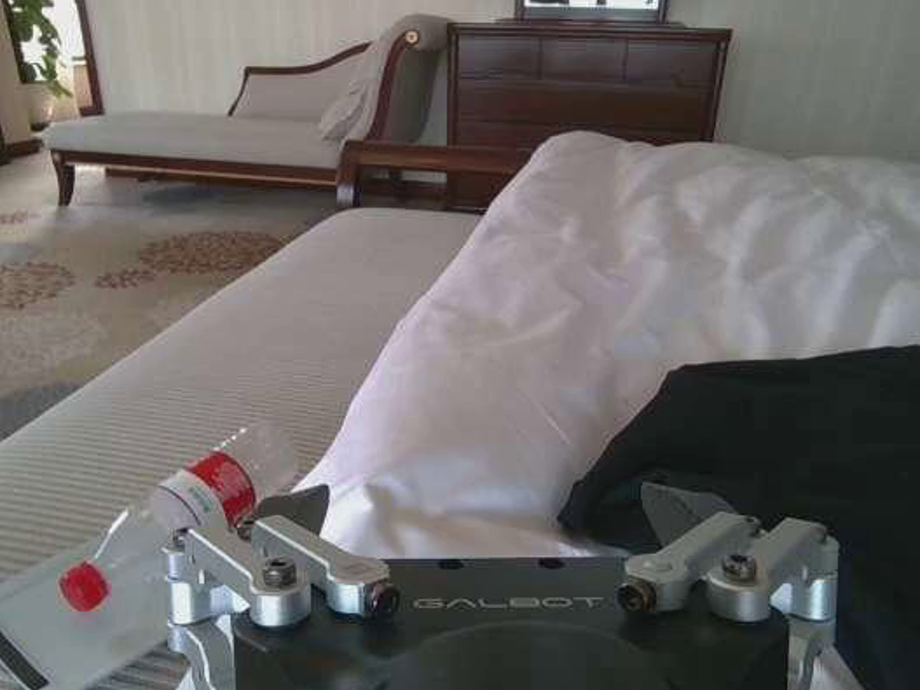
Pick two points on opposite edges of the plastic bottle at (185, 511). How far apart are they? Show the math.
True size ≈ 21.4 cm
Edges: (65, 597), (286, 441)
Apparent size = sqrt((286 - 65)^2 + (597 - 441)^2) = 271 px
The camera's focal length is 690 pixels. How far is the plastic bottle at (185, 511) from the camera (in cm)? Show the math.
Depth = focal length * true size / apparent size = 690 * 21.4 / 271 = 54.5 cm
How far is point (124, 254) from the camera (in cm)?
272.3
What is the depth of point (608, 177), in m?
1.168
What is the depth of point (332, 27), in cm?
349.0
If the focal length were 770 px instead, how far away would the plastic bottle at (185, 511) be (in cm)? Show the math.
Depth = focal length * true size / apparent size = 770 * 21.4 / 271 = 60.8 cm
